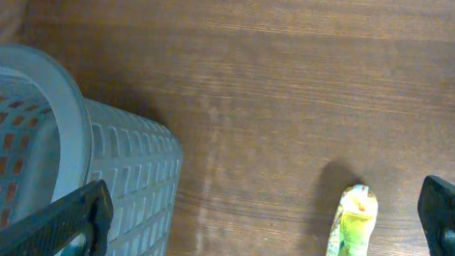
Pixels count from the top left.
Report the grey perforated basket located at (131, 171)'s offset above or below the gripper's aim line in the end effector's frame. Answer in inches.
The up/down move of the end effector in its own frame that lines it up with the grey perforated basket located at (131, 171) is 5.1 inches down.

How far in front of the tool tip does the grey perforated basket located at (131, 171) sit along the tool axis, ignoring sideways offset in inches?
The grey perforated basket located at (131, 171) lies ahead of the gripper tips, along the gripper axis, by 6.2 inches.

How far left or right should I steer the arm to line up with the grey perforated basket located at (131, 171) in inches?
Compared with the fingertips, the grey perforated basket located at (131, 171) sits off to the side by 5.0 inches left.

